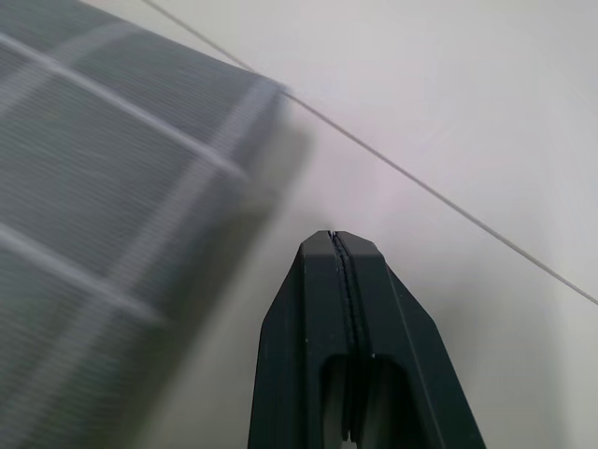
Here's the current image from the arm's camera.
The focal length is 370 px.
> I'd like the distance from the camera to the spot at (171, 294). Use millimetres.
Around 78 mm
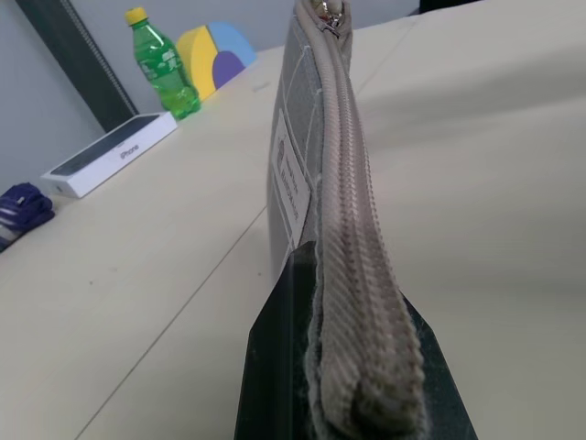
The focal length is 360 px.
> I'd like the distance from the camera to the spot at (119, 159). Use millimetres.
Around 499 mm
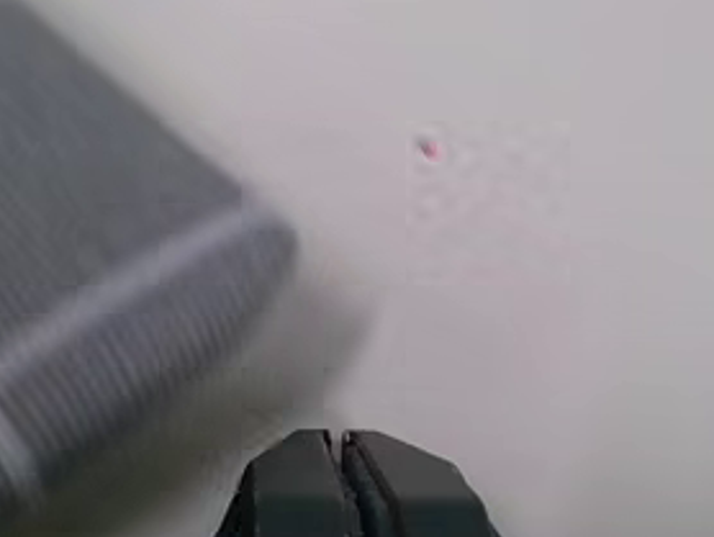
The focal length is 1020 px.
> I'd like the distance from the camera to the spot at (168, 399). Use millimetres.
Around 97 mm
